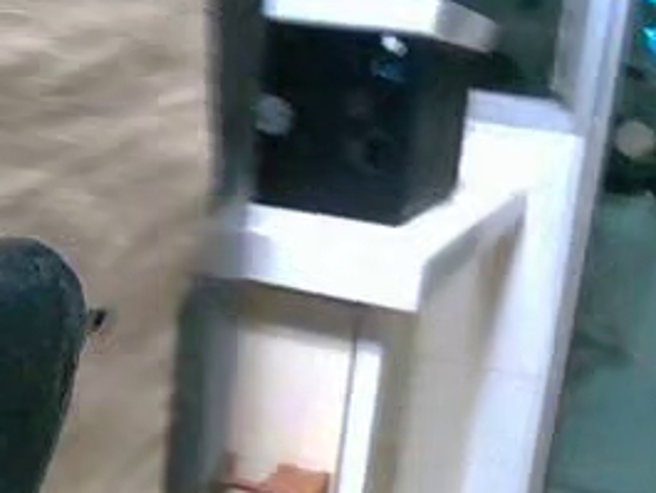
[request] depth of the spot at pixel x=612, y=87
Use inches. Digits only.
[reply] 40
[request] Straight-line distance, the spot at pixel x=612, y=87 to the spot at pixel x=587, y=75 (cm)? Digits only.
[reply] 4
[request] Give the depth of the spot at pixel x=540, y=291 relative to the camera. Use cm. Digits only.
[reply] 108
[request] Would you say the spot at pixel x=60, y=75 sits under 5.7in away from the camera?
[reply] no
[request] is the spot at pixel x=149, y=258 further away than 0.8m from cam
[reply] no
